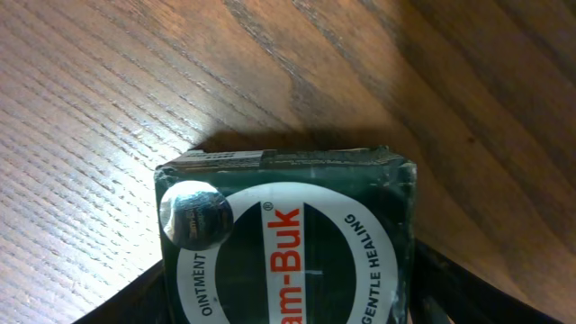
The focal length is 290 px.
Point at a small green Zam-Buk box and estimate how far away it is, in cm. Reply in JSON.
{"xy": [286, 228], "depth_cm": 6.8}
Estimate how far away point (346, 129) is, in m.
0.089
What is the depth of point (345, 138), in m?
0.089
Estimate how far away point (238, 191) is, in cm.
6.6
